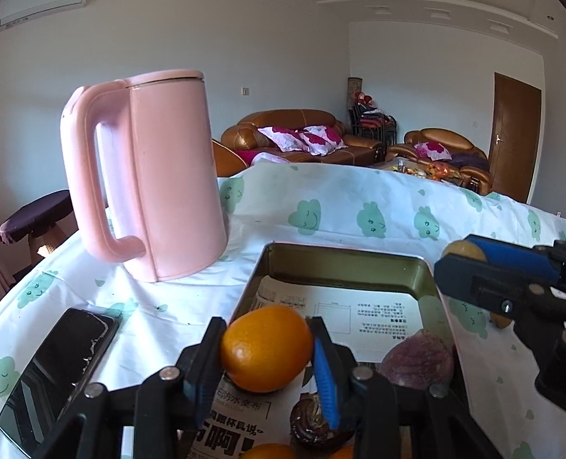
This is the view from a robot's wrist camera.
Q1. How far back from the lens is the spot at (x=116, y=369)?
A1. 0.147 meters

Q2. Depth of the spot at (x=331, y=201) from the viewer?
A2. 0.368 meters

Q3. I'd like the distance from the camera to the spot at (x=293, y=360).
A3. 0.088 meters

